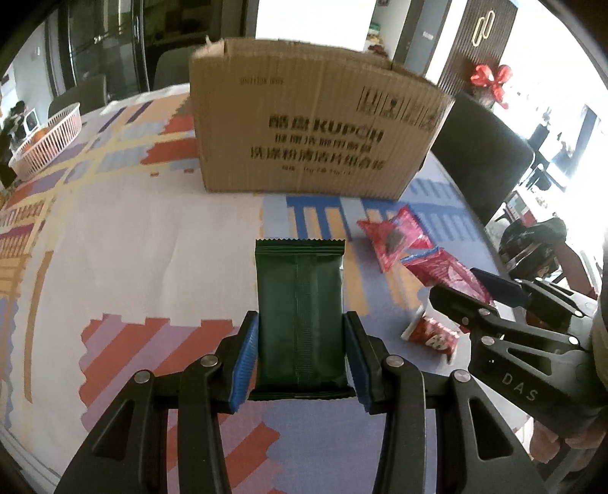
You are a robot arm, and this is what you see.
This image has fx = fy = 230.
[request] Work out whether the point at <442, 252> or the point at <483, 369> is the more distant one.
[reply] The point at <442, 252>
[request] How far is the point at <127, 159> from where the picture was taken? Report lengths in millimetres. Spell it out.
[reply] Two hundred sixty millimetres
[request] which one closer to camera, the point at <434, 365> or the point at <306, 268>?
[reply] The point at <306, 268>
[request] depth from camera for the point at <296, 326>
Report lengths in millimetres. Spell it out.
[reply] One hundred eight millimetres
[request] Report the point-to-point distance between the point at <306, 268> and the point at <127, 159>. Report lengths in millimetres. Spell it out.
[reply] Three hundred forty millimetres
